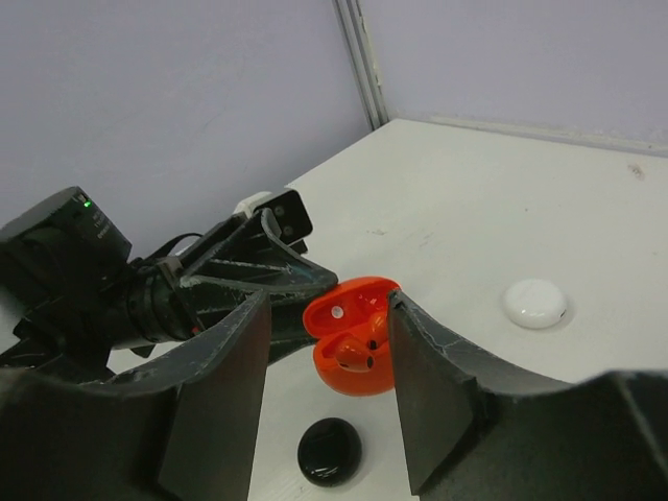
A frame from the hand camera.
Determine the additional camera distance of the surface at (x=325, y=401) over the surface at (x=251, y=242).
90 mm
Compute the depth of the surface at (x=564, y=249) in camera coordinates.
392 mm
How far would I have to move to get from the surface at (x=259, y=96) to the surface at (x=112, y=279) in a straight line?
515 mm
